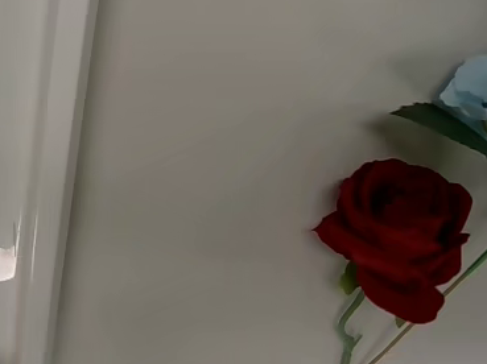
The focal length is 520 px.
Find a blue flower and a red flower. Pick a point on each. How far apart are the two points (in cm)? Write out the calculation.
Blue flower: pixel (482, 91), depth ≈ 31.1 cm
Red flower: pixel (400, 234), depth ≈ 27.6 cm
Offset in the image plane ≈ 10.5 cm
Depth offset = 31.1 - 27.6 = 3.5 cm
Distance = √(offset in the image plane² + depth offset²) = √(10.5² + 3.5²) = 11.1 cm
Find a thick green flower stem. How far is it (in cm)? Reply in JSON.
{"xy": [347, 343], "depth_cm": 38.0}
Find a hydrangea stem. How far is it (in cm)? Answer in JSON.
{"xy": [473, 267], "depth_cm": 37.8}
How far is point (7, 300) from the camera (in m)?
0.293
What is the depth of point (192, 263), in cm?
32.2
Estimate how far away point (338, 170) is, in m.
0.320
